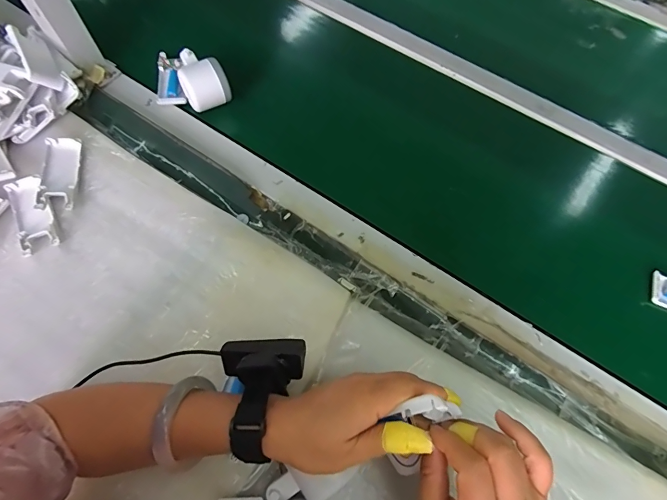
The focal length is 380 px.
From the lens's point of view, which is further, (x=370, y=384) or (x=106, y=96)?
(x=106, y=96)

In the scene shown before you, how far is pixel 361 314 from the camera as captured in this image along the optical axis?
42.4 cm

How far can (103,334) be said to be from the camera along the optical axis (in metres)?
0.397

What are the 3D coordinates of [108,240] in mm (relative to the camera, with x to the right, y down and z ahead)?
(-261, -11, 448)

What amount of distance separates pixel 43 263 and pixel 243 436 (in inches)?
12.46

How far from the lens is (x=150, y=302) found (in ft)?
1.360

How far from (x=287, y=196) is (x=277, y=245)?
0.076 m

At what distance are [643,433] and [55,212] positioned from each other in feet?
2.232

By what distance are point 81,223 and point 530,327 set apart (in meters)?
0.534

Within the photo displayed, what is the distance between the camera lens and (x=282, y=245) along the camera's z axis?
451 millimetres

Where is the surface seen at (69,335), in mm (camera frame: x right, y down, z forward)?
(-270, 87, 397)

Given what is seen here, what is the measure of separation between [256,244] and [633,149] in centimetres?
53.0

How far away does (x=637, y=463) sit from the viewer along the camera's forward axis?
14.30 inches

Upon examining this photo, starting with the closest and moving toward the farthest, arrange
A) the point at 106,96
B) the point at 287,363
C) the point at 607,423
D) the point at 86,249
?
the point at 287,363, the point at 607,423, the point at 86,249, the point at 106,96

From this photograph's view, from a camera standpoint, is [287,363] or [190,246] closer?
[287,363]

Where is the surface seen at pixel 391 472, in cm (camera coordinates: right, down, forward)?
(5.5, 21.1, 36.1)

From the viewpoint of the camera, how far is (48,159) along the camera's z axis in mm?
472

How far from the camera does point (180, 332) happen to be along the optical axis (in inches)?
15.81

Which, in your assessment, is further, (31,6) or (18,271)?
(31,6)

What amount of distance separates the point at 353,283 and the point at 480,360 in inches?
6.36

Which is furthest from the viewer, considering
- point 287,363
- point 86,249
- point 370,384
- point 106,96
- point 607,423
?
point 106,96

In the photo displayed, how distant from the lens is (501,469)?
0.807ft

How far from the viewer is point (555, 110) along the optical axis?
565mm
